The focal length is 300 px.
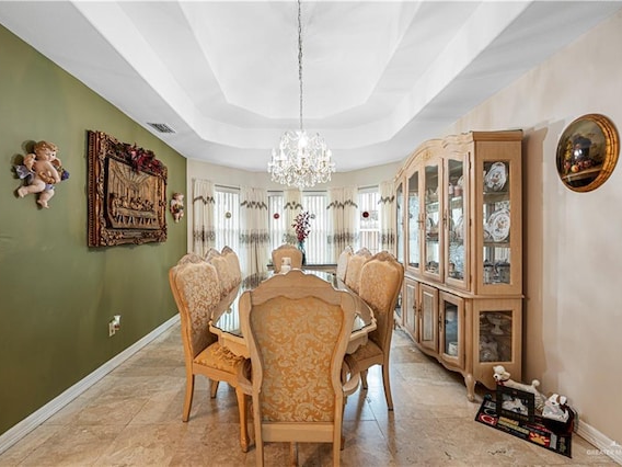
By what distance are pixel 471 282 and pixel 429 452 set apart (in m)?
1.19

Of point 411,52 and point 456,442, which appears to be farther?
point 411,52

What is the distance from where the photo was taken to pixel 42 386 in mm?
1957

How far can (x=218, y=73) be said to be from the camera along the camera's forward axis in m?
3.03

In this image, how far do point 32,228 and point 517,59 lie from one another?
3.49 metres

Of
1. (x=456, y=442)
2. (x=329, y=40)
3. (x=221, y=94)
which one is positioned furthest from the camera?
(x=221, y=94)

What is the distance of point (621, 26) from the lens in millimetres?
1701

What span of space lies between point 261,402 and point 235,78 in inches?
123

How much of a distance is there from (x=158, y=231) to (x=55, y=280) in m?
1.54

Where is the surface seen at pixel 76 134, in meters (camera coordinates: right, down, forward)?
(-1.87, -0.79, 2.31)

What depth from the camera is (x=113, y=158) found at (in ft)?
8.81

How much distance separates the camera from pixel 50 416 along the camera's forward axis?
1.99 meters

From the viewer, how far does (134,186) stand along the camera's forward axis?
9.87ft

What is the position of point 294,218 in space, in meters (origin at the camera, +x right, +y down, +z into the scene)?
(-0.32, -0.27, 5.44)

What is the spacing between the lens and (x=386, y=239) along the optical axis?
5.07 m

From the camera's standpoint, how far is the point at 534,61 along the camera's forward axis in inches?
86.4

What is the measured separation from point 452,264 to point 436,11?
1879mm

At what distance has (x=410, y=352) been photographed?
10.4 feet

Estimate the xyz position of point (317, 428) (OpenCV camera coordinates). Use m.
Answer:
(0.02, 0.89, 1.38)

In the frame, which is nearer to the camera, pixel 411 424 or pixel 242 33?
pixel 411 424

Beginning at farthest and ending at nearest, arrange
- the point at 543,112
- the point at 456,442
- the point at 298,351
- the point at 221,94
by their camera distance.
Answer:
the point at 221,94 > the point at 543,112 > the point at 456,442 > the point at 298,351

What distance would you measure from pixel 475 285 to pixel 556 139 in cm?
113

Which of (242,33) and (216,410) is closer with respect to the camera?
(216,410)
